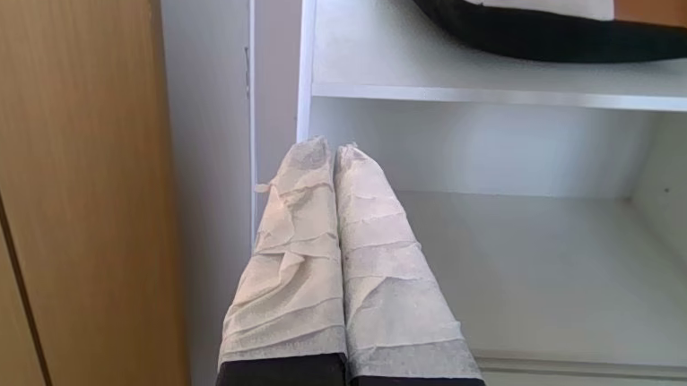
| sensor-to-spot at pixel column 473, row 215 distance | 124.5 centimetres |
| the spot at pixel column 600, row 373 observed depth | 96.2 centimetres |
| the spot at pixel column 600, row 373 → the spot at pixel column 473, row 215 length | 39.2 centimetres |
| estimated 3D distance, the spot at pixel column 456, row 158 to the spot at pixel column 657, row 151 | 40.2 centimetres |
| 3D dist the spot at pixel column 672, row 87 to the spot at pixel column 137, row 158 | 65.4 centimetres |
